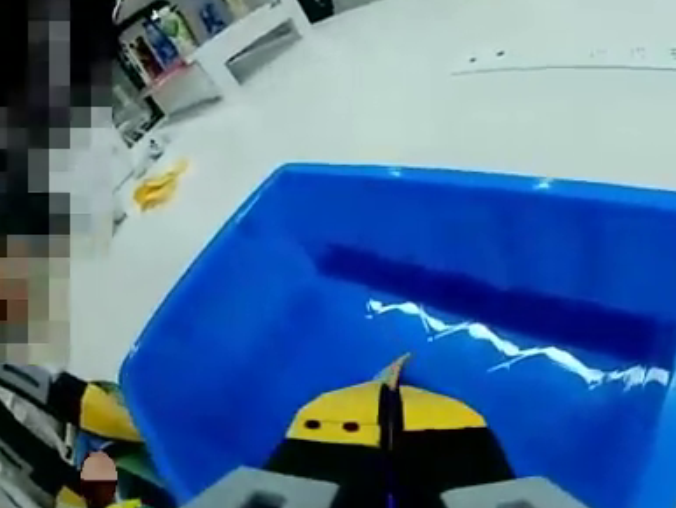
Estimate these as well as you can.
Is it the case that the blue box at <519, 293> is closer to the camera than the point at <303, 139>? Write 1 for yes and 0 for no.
1

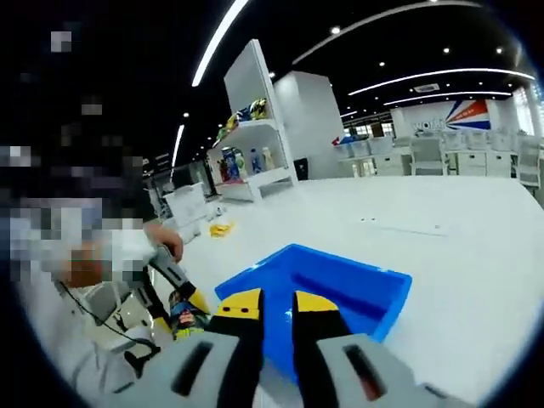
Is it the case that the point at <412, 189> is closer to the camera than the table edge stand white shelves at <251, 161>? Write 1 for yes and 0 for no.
1

